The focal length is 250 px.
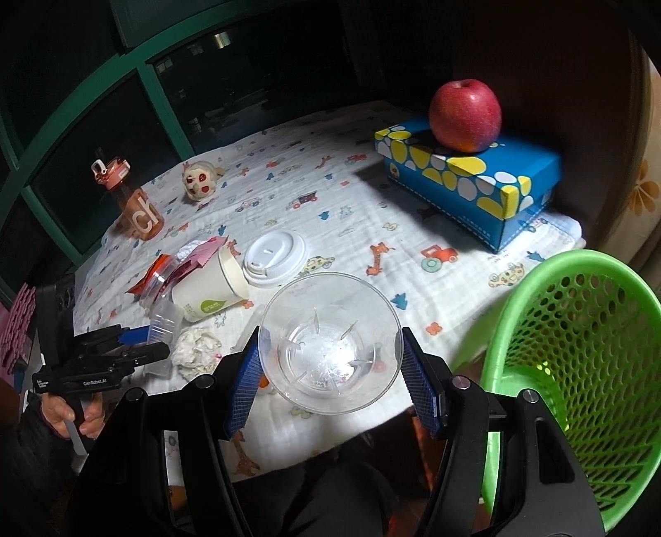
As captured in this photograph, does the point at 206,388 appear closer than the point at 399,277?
Yes

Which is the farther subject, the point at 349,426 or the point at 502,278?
the point at 502,278

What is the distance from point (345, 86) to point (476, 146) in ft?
2.114

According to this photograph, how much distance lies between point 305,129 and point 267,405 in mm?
678

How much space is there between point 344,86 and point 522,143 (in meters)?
0.640

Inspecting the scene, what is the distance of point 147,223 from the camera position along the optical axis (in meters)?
0.463

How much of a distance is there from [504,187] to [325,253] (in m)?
0.215

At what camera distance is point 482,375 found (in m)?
0.131

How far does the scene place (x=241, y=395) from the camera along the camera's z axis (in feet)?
0.254

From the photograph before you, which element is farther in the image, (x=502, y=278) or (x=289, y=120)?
(x=289, y=120)

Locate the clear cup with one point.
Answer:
(330, 351)

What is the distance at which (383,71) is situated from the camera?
62.7 centimetres

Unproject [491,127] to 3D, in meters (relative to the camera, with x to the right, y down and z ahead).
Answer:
(0.163, -0.143, 0.195)

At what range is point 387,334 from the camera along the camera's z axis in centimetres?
11.9

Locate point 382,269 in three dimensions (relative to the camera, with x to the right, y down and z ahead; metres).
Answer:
(0.053, 0.002, 0.271)

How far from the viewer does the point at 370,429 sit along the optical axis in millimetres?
170

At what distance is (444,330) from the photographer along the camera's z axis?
204 millimetres

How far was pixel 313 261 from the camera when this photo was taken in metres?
0.310
